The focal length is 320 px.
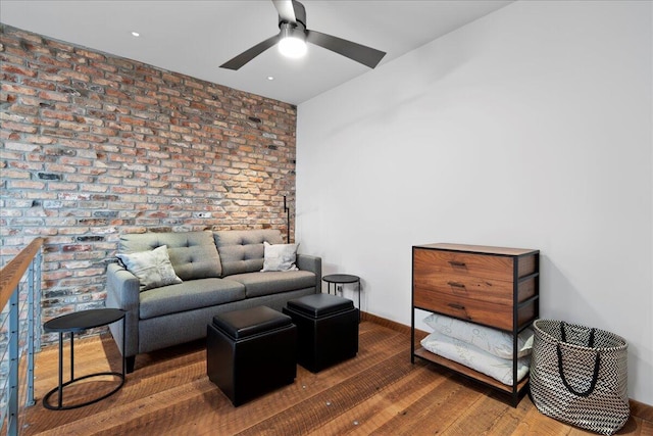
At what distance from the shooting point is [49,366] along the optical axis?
2449 mm

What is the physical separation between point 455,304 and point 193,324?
2.05m

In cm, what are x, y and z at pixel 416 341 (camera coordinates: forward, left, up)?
(289, -81, -111)

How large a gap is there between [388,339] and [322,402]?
1143 millimetres

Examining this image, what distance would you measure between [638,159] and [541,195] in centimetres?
52

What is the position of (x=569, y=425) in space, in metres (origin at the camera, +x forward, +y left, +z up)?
(1.80, -1.36, -1.15)

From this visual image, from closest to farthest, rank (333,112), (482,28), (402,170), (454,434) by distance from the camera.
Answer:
(454,434), (482,28), (402,170), (333,112)

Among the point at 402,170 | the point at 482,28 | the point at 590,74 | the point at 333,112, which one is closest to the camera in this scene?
the point at 590,74

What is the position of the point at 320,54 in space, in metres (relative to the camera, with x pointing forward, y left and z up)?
(3.05, 0.05, 1.54)

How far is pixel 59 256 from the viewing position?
9.26 ft

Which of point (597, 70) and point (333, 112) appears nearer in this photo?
point (597, 70)

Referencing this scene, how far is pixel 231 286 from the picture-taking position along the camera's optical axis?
291cm

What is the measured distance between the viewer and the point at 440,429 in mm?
1770

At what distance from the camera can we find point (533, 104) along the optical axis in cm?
228

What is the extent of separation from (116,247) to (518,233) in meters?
3.49

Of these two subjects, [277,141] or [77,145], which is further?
[277,141]

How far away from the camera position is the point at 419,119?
2.98 meters

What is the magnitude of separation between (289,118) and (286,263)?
205 centimetres

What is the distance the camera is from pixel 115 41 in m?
2.83

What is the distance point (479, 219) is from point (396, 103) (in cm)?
139

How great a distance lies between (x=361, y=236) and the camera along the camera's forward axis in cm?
355

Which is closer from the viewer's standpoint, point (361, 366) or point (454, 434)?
point (454, 434)

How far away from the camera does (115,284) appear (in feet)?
8.33
